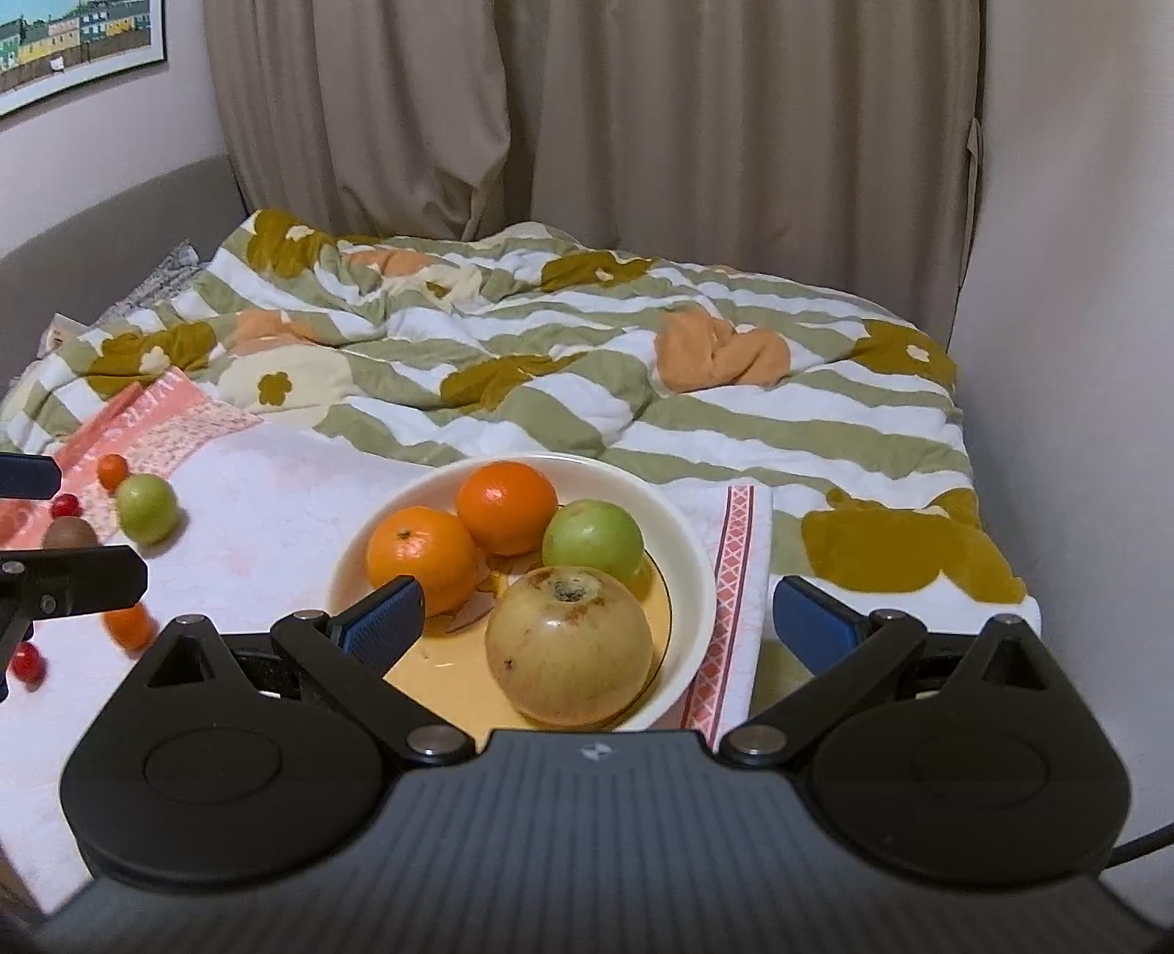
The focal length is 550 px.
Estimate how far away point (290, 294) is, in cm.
100.5
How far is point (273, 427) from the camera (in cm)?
46.9
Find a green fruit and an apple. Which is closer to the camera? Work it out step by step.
Green fruit: at (596, 534), depth: about 26.7 cm
Apple: at (569, 637), depth: about 20.6 cm
Comparison: 20.6 < 26.7
Closer to the camera: apple
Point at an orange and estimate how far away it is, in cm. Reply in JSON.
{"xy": [425, 544], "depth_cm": 25.7}
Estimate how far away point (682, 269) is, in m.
1.14
